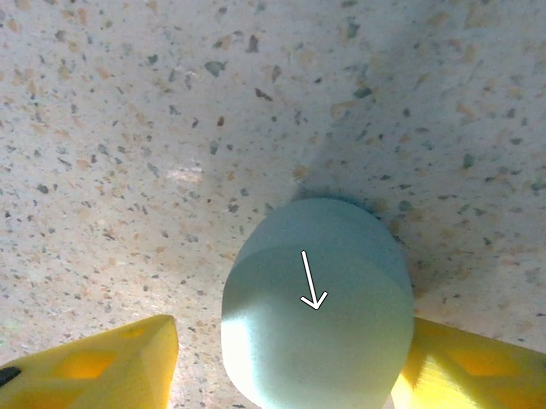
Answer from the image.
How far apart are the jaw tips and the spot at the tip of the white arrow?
~32 mm
